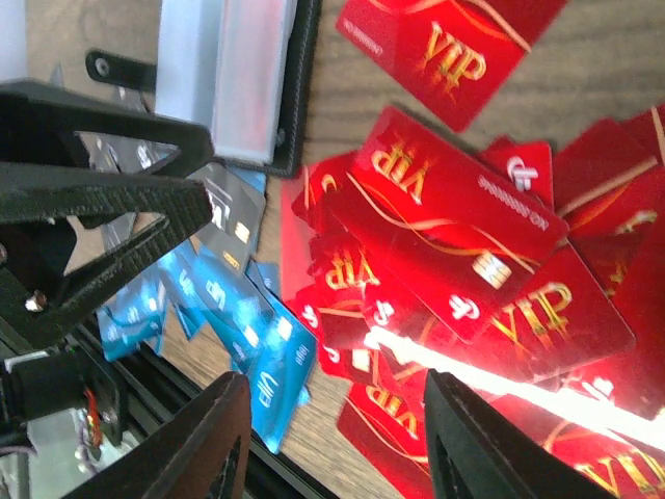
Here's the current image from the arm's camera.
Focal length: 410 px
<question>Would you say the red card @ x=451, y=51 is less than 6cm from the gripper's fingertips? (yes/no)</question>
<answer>no</answer>
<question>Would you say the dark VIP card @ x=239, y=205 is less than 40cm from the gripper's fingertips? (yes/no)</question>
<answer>yes</answer>
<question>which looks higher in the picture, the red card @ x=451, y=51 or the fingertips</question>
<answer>the red card @ x=451, y=51</answer>
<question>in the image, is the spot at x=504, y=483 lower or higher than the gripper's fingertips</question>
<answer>lower</answer>
